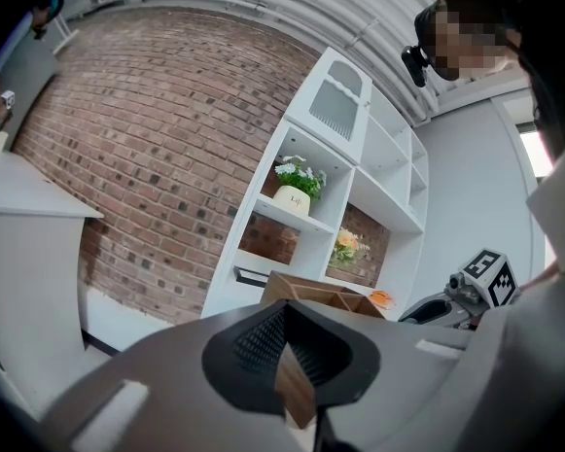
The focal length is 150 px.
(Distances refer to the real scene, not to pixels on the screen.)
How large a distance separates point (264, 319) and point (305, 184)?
439 millimetres

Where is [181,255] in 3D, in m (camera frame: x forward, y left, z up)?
(0.563, 0.440, -0.125)

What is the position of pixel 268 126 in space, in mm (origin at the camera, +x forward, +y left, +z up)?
(693, 74, 525)

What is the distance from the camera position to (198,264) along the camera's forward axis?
0.590 meters

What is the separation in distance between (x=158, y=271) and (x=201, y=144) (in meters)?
0.606

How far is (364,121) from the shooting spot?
48.7 cm

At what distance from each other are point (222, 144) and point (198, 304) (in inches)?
29.86

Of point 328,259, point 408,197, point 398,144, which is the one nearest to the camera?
point 328,259

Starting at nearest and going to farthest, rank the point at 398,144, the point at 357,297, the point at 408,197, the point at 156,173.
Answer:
the point at 357,297, the point at 156,173, the point at 408,197, the point at 398,144

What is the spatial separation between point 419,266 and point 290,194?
915 millimetres

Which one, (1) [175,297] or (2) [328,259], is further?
(1) [175,297]

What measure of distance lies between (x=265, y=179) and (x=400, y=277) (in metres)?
0.989

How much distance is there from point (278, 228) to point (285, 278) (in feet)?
1.599

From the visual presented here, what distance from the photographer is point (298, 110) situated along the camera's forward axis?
0.386 metres

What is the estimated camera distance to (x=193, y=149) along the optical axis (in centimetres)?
57.0

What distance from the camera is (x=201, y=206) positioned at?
1.953 ft

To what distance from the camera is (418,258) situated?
68.4 centimetres

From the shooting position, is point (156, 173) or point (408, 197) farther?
point (408, 197)

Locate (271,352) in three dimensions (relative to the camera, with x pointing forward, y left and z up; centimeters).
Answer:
(7.2, 0.7, -7.7)

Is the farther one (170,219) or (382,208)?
(382,208)

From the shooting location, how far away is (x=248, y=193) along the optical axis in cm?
35.5

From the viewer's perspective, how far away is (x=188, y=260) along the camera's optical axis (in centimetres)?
57.3

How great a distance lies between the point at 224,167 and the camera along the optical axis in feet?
2.050
